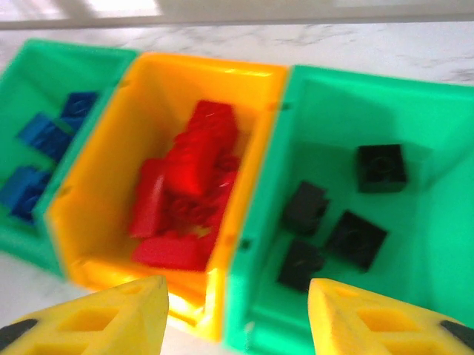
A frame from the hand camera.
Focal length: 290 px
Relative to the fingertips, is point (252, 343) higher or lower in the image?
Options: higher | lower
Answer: lower
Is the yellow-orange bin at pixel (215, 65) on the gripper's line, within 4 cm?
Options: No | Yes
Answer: No
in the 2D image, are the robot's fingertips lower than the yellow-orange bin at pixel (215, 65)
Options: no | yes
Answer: yes
